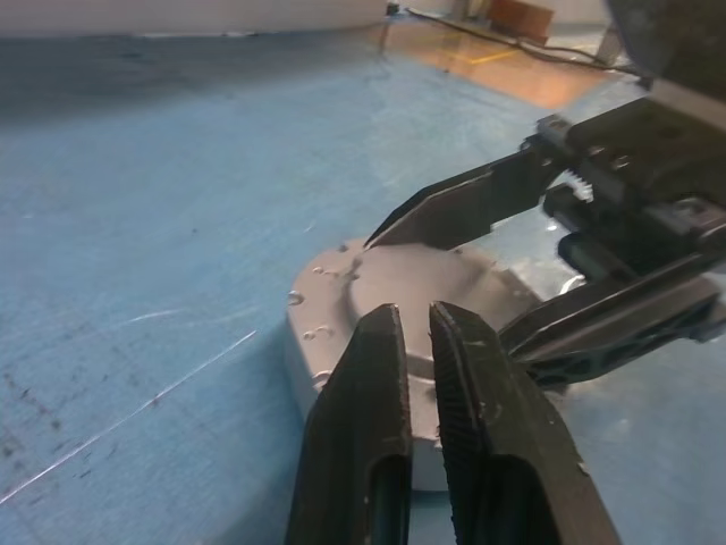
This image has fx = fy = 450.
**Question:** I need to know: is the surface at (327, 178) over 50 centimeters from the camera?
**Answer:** No.

